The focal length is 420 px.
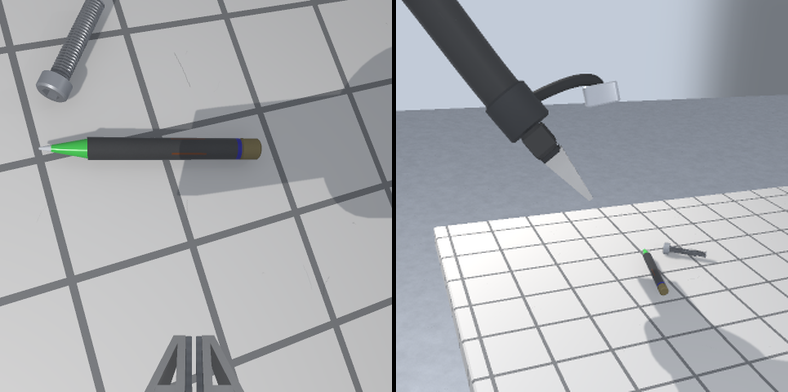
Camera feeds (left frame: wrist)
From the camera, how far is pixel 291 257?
0.218 m

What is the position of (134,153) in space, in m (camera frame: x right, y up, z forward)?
(-0.029, 0.020, 0.200)

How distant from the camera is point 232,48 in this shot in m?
0.237

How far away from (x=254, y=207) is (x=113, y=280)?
0.080 metres

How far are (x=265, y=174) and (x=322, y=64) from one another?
0.079 metres

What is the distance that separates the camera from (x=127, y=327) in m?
0.191

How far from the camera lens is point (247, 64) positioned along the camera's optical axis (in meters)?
0.237

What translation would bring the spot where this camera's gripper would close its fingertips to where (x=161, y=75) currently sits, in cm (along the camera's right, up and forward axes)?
(-1.8, 9.9, 12.1)

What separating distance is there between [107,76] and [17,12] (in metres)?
0.055

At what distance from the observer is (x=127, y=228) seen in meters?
0.201

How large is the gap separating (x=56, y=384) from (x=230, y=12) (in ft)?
0.692

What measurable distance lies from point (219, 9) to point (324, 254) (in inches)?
5.83

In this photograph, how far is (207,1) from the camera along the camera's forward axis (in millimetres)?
240

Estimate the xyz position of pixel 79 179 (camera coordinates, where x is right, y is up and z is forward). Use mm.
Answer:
(-56, 8, 200)

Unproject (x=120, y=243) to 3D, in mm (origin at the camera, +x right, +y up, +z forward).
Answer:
(-36, -22, 199)

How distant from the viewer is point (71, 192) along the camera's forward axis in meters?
0.198

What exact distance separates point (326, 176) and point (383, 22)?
0.113 meters

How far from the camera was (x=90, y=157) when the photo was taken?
196 millimetres

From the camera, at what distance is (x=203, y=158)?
0.694 ft
